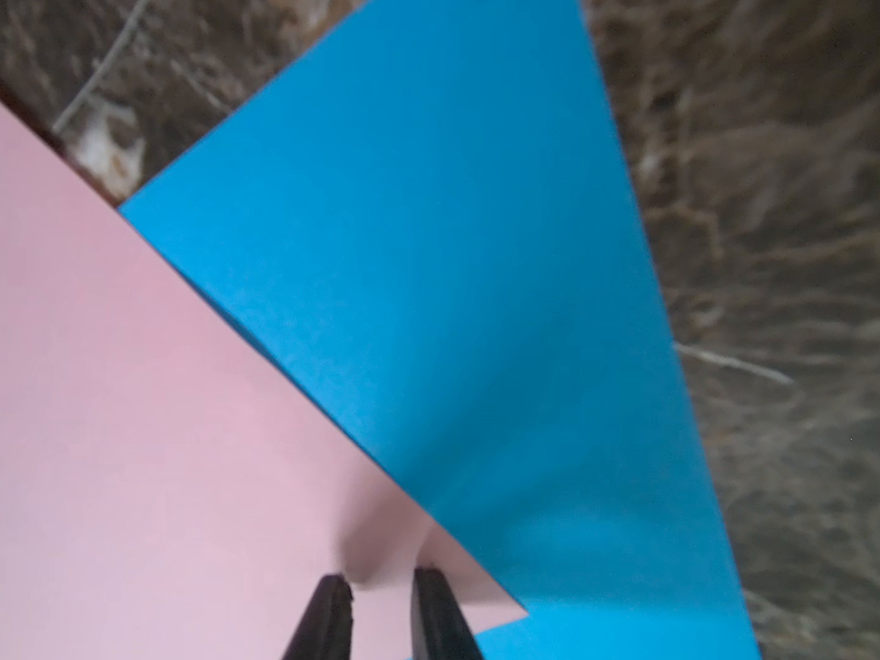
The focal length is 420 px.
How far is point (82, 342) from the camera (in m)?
0.080
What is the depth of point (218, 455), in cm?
8.8
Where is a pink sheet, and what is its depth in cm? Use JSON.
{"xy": [76, 495], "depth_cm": 9.8}
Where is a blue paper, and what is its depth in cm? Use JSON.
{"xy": [401, 217], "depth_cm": 6.2}
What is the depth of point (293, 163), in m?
0.062
